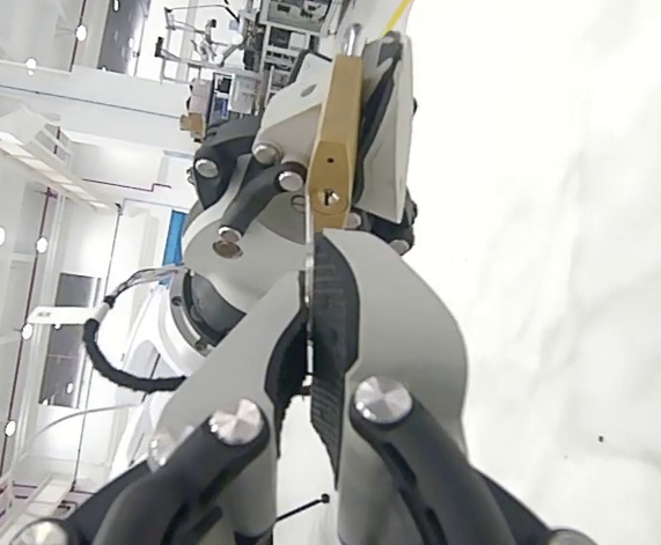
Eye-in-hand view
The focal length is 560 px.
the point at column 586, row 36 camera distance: 33 cm
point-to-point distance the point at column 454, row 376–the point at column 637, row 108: 25 cm
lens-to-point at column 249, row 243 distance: 20 cm
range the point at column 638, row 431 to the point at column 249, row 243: 20 cm
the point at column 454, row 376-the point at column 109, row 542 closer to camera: The point at column 109, row 542
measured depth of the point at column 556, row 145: 35 cm
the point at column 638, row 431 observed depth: 26 cm
